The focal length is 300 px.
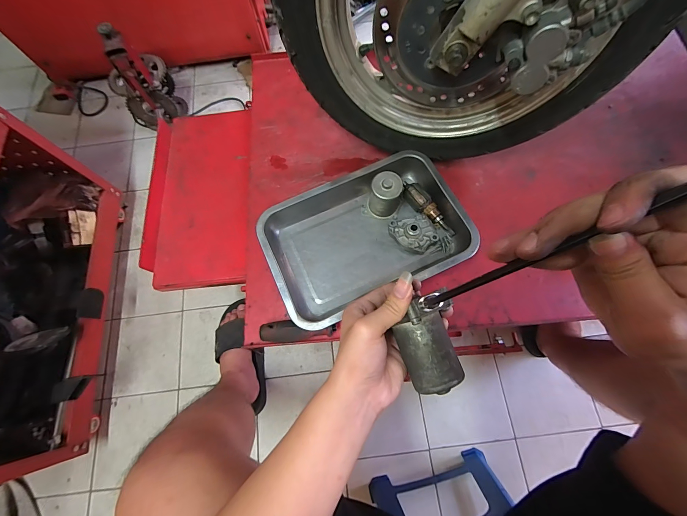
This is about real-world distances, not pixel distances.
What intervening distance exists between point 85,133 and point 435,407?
4.521 feet

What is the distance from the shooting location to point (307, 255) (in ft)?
1.648

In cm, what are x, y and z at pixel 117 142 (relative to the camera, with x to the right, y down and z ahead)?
(-75.1, -38.3, 100.0)

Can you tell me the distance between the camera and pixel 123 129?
40.01 inches

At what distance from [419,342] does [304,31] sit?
0.393m

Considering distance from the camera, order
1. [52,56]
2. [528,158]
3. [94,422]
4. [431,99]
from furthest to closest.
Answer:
[52,56]
[94,422]
[528,158]
[431,99]

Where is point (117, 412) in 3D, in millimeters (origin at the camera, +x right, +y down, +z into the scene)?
(-571, 389, 761)

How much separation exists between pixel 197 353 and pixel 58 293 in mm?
356

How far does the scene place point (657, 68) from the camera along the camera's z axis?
58.9 cm

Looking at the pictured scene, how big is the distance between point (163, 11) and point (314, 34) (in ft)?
3.313

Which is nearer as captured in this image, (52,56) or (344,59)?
(344,59)

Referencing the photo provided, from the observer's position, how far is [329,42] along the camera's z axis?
15.36 inches

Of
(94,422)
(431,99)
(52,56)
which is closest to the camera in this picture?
(431,99)

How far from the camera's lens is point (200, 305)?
2.718 ft

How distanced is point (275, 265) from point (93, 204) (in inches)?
26.59

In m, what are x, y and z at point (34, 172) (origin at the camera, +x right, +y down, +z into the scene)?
(-0.752, -0.208, 0.732)

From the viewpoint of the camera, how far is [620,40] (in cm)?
32.7

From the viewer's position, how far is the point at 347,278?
49.3 cm

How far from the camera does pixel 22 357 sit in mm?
660

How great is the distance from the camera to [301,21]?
367mm

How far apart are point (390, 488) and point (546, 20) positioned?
2.638 feet

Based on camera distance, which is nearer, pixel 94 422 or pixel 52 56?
pixel 94 422

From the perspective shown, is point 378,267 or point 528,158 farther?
point 528,158
